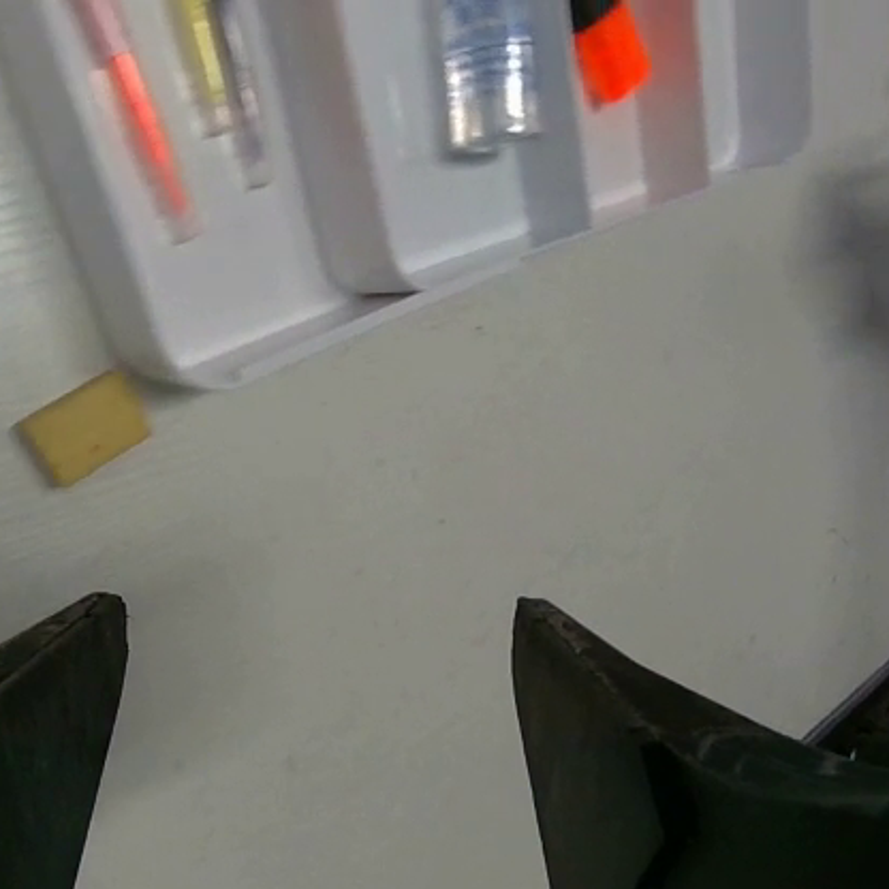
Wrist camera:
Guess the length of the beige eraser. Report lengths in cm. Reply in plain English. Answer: The span of the beige eraser along its longest direction is 3.4 centimeters.
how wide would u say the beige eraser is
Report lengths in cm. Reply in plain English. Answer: The physical width of the beige eraser comes out to 2.3 centimeters.
